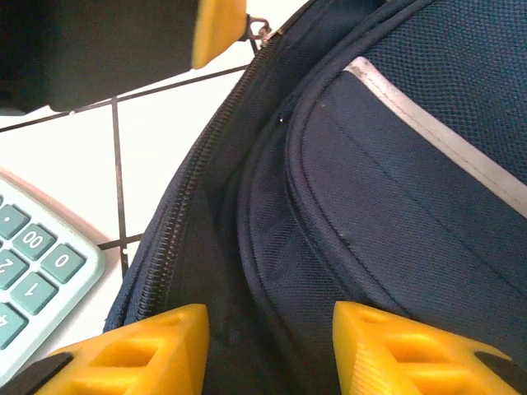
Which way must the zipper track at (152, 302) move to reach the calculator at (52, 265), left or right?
Left
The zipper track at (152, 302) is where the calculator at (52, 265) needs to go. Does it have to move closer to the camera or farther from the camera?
Closer
